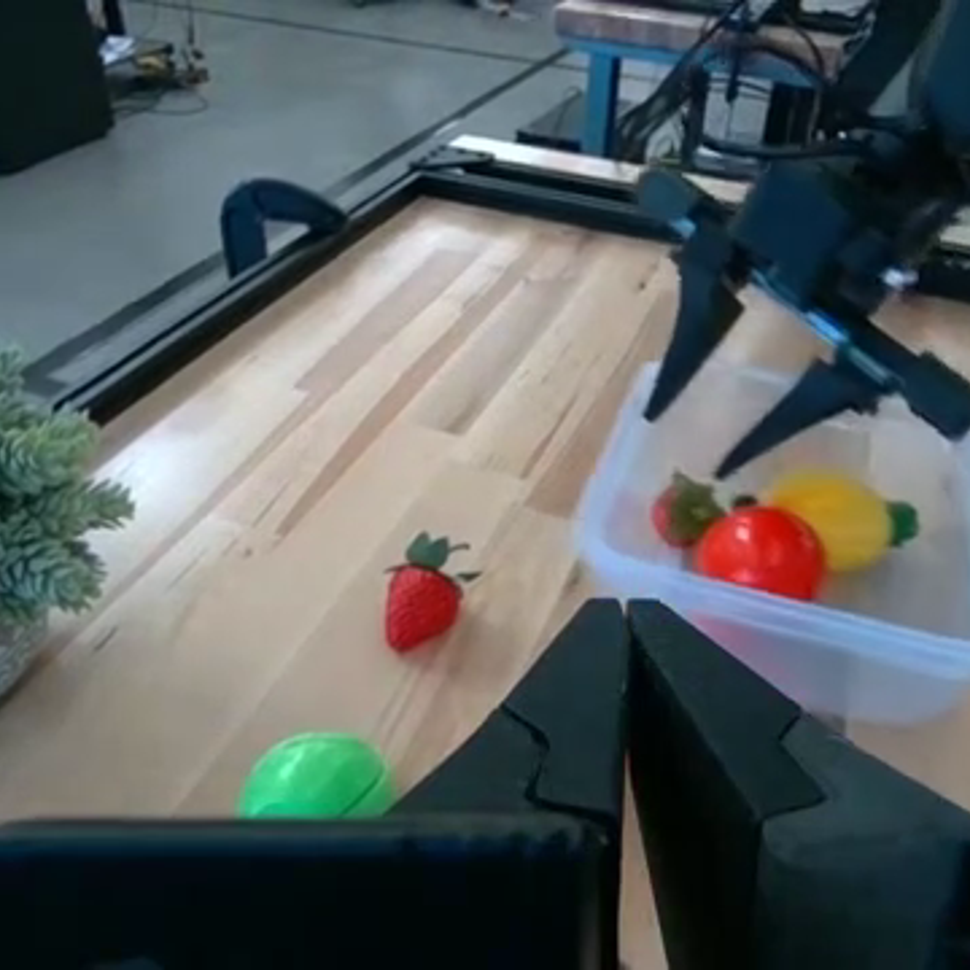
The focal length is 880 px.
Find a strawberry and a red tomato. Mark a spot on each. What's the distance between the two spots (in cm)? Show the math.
Strawberry: at (424, 596), depth: about 36.5 cm
Red tomato: at (758, 551), depth: about 37.5 cm
Offset across the image: about 14.3 cm
Depth offset = 37.5 - 36.5 = 1.0 cm
Distance = sqrt(offset across the image^2 + depth offset^2) = sqrt(14.3^2 + 1.0^2) = 14.3 cm
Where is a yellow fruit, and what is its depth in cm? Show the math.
Pixel: (860, 524)
Edge pixels: (808, 472), (886, 554)
Span in pixels = sqrt((886 - 808)^2 + (554 - 472)^2) = 113 px
Actual span: about 5.2 cm
Depth = focal length * actual span / span in pixels = 880 * 5.2 / 113 = 40.5 cm
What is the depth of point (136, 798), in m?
0.307
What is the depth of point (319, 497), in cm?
44.4
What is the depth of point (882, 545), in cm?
40.4
